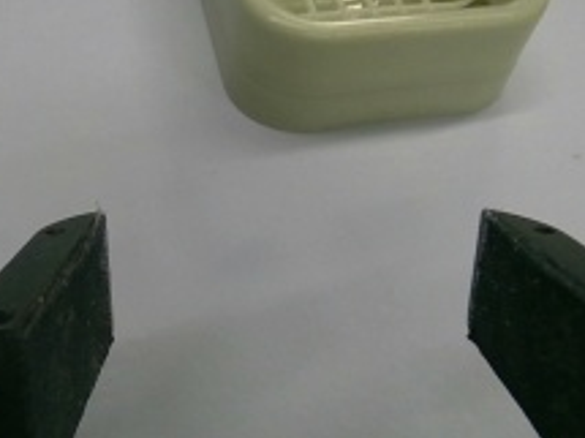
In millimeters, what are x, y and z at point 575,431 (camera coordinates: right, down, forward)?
(35, 26, 77)

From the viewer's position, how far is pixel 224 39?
0.16m

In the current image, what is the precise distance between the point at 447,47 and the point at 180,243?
3.32 inches

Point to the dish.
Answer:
(360, 6)

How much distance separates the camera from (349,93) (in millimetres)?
159

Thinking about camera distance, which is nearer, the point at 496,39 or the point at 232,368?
the point at 232,368

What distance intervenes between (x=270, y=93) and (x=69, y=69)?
2.33 inches

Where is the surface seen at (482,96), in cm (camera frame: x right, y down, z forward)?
(5.4, -3.5, 17.5)

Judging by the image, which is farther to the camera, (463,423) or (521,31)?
(521,31)

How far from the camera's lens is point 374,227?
0.15 metres

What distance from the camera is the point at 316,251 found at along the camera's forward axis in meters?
0.14

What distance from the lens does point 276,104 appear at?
161mm

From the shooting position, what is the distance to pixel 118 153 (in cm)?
15.1

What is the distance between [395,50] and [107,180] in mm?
80

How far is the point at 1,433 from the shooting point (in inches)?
2.55

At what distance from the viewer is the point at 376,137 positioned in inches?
6.59

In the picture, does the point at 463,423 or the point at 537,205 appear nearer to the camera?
the point at 463,423

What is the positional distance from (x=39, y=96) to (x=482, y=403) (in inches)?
5.33
